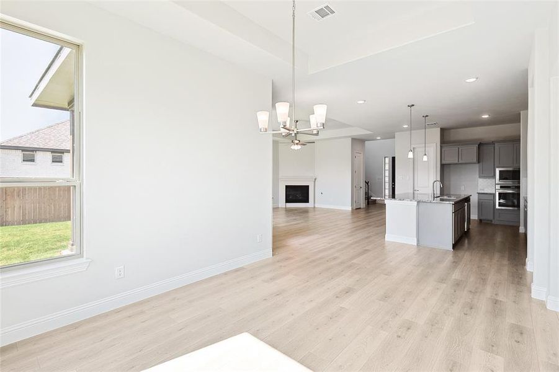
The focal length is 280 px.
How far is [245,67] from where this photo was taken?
393 centimetres

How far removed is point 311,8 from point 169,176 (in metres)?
2.37

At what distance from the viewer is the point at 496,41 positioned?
314cm

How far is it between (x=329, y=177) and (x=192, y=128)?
833cm

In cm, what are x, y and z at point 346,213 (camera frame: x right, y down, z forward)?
(228, 94, 955)

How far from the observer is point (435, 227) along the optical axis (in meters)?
5.09

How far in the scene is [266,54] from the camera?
11.5 ft

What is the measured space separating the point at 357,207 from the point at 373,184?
3961 millimetres

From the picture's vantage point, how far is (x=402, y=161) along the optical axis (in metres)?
9.16

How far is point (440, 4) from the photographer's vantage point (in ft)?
9.58

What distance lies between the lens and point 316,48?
3.89 m

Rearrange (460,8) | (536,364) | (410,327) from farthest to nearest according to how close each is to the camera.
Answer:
(460,8)
(410,327)
(536,364)

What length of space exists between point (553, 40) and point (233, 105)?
11.1 feet

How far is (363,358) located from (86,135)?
114 inches

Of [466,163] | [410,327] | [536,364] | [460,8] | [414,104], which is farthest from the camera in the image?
[466,163]

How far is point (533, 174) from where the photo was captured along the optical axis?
3.26m

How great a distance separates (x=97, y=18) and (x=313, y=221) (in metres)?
6.50

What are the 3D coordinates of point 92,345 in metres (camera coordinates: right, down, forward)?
(-1.43, 1.22, 2.14)

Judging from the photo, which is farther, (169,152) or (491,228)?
(491,228)

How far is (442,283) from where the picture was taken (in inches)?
133

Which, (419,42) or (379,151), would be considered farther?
(379,151)

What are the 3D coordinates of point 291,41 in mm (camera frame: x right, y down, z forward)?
(165, -1923, 3742)
